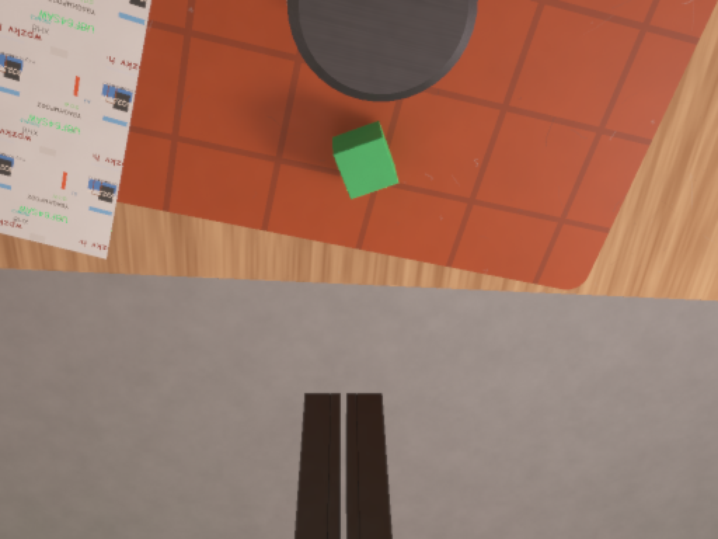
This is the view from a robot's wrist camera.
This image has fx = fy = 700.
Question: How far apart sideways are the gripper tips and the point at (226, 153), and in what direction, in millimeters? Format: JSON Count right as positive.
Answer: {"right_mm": -66}

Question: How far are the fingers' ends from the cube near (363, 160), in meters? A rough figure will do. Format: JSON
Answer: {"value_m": 0.27}

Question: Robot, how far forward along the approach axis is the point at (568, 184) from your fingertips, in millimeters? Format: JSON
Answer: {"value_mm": 294}

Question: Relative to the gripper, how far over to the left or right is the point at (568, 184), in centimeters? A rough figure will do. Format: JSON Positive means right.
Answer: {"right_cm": 13}

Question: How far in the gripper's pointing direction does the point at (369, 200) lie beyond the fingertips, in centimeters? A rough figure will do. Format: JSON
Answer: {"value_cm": 29}

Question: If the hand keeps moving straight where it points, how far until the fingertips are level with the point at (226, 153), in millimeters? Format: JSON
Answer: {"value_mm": 289}

